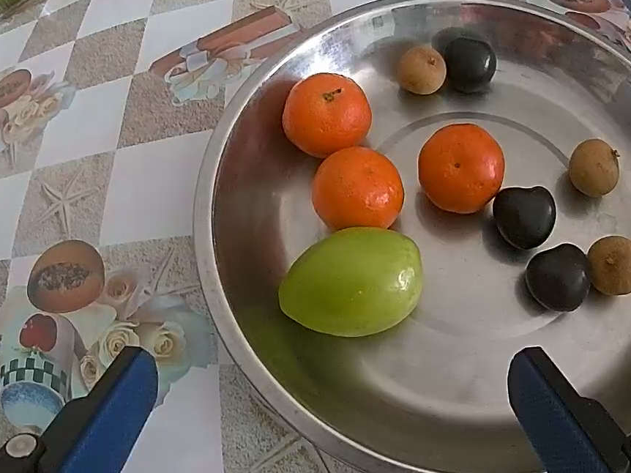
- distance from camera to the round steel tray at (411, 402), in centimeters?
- 15.9 cm.
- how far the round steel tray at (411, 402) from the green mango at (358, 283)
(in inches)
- roughly 2.1 in
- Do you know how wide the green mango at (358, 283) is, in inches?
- 2.0 in or so.
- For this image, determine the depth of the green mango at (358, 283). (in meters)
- Roughly 0.151 m.
